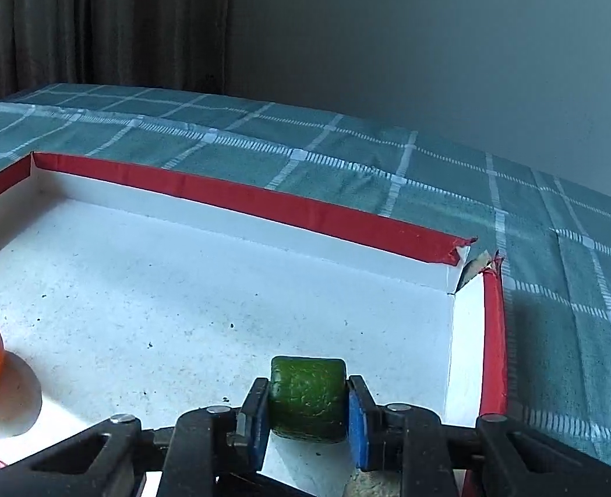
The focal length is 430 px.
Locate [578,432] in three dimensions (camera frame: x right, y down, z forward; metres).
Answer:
(0.132, 0.085, 0.166)

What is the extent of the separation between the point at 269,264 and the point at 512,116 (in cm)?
85.1

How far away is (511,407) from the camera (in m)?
0.177

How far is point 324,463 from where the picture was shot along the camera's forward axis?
14.9 centimetres

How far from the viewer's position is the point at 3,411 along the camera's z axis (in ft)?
0.472

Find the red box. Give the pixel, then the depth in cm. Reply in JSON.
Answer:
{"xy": [247, 197], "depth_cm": 25.0}

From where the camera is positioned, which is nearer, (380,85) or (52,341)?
(52,341)

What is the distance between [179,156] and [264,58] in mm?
898

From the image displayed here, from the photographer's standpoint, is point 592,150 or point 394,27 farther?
point 394,27

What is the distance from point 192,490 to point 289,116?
0.461 meters

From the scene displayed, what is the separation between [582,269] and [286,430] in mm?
276

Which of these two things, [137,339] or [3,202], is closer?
[137,339]

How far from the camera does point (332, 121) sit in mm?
478

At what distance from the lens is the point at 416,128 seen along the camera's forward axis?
101.2 cm

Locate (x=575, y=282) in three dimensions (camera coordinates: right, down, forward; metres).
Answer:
(0.195, 0.021, 0.271)

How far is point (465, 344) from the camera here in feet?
0.640

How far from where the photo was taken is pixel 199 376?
0.178 meters

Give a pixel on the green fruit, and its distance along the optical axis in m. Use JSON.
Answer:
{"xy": [308, 405], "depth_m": 0.123}

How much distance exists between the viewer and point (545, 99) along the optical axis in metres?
0.806
